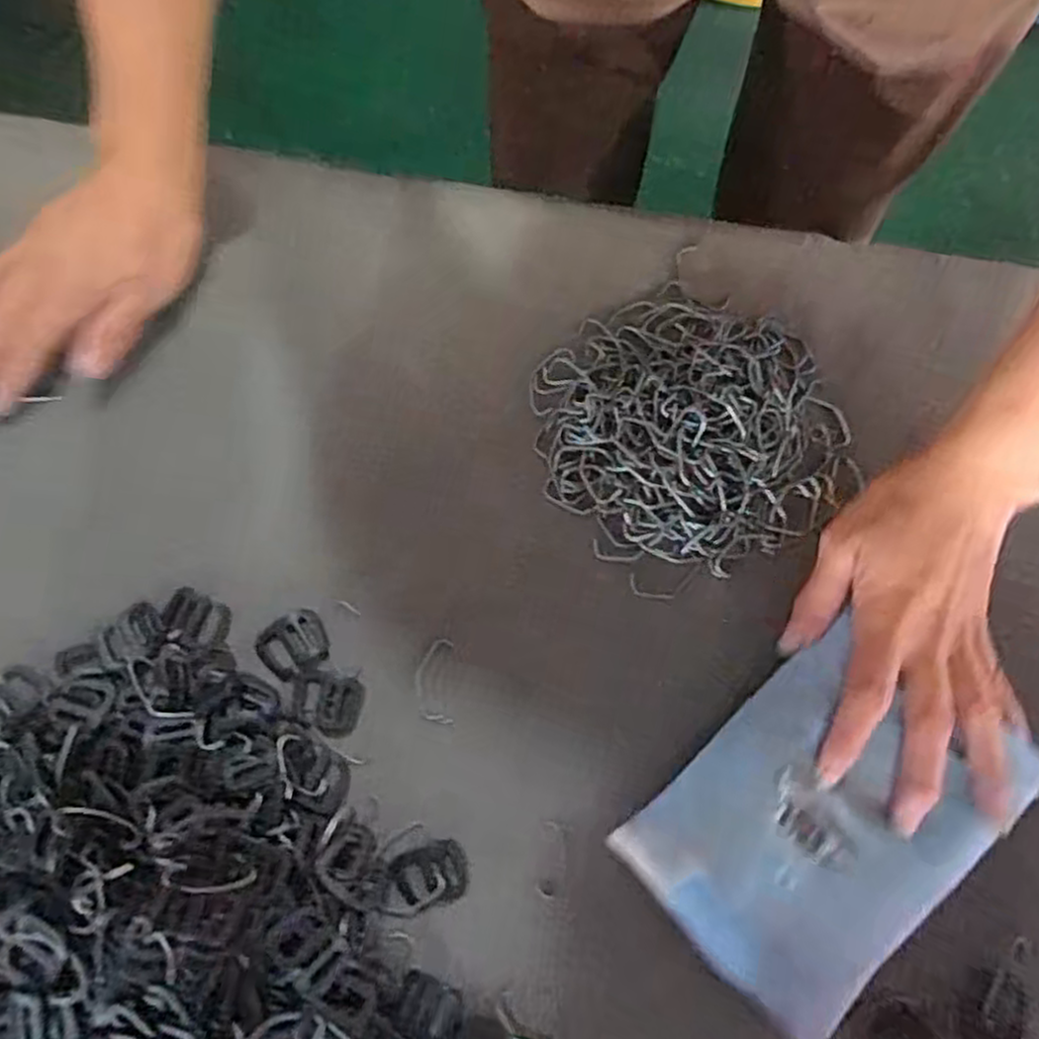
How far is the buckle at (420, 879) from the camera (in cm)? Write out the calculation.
Opposite edges: (384, 878), (469, 878)
Physical span ≈ 3.9 cm
Span in the image = 469 − 384 = 85 px
Focal length ≈ 750 px
Depth = focal length × physical span ÷ span in the image = 750 × 3.9 ÷ 85 = 34.4 cm
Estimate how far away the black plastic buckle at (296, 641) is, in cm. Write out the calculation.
Opposite edges: (258, 657), (326, 631)
Physical span ≈ 3.6 cm
Span in the image = √((326 − 258)² + (657 − 631)²) = 73 px
Depth = focal length × physical span ÷ span in the image = 750 × 3.6 ÷ 73 = 37.0 cm
